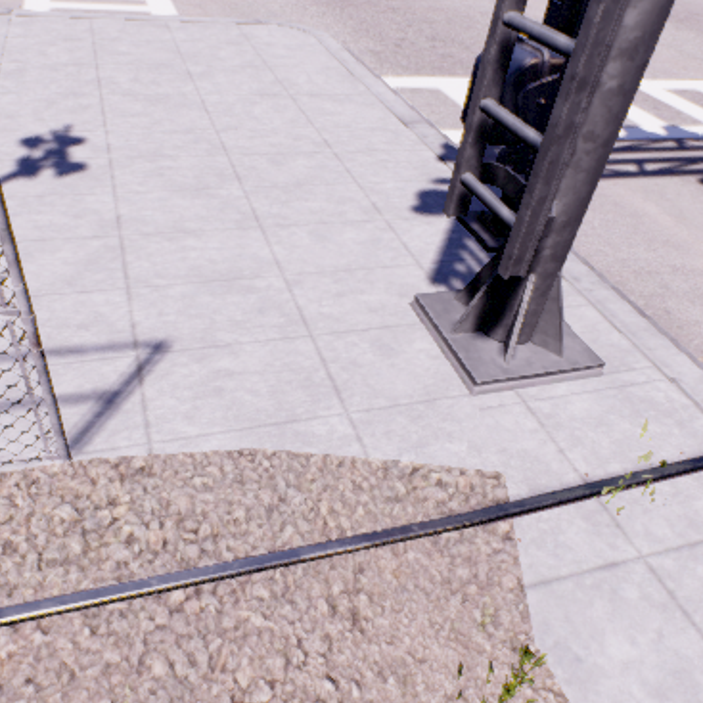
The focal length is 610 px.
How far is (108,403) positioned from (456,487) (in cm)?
220

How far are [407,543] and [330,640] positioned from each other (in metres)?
0.69

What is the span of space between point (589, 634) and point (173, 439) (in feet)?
8.08

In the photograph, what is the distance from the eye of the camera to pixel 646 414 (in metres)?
4.37

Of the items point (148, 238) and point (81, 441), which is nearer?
point (81, 441)

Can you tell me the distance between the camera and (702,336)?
18.8 ft

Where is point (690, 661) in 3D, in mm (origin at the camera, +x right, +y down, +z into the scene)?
(1626, 1503, 2994)

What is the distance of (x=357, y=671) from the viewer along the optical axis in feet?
8.75

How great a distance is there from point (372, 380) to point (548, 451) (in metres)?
1.23

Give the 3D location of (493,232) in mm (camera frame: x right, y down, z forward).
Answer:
(1340, -1123, 6017)

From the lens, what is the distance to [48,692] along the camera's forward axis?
7.80 feet

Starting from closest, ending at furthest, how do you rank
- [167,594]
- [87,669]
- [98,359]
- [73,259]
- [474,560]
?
[87,669] < [167,594] < [474,560] < [98,359] < [73,259]

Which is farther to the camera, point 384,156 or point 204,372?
point 384,156

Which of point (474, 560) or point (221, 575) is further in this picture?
point (474, 560)

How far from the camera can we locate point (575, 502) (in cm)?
366

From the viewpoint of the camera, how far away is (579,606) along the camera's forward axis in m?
3.14

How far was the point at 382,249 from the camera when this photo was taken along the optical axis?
567 centimetres

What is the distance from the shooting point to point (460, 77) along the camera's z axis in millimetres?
11283

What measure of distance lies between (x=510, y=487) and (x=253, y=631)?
175cm

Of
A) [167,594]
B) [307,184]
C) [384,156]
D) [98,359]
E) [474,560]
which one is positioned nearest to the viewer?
[167,594]

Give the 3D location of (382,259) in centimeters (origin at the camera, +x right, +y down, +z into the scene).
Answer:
(26, -81, 553)

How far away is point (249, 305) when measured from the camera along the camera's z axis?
4742 millimetres

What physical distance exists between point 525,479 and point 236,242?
10.5 ft
